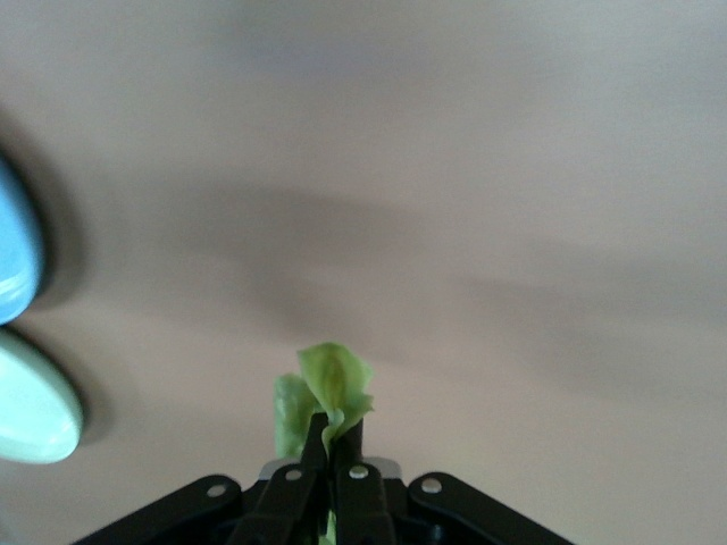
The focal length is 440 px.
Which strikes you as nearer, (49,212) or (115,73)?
(115,73)

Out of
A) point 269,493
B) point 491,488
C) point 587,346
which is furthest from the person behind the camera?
point 491,488

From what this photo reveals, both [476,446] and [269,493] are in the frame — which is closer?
[269,493]

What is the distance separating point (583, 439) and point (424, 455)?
0.12 metres

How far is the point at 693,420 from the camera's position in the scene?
283 millimetres

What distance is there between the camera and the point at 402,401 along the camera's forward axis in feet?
1.07

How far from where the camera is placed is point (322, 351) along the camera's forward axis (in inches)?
6.26

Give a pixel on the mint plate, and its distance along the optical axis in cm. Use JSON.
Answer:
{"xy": [35, 409], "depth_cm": 41.3}

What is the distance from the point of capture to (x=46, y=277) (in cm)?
33.2

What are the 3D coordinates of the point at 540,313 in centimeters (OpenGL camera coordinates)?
(10.4, -2.4, -26.1)

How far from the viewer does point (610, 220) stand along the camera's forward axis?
0.729 feet

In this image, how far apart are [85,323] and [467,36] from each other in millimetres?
347

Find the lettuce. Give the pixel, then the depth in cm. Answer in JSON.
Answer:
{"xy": [328, 386], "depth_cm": 15.3}

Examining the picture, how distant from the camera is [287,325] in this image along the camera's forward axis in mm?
308

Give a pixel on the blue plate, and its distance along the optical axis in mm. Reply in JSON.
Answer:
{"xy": [15, 256], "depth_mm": 301}

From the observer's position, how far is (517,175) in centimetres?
21.9

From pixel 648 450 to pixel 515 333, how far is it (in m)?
0.14

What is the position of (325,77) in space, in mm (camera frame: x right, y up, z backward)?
(-20, 95, -212)

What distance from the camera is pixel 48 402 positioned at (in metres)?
0.40

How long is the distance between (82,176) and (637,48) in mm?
307
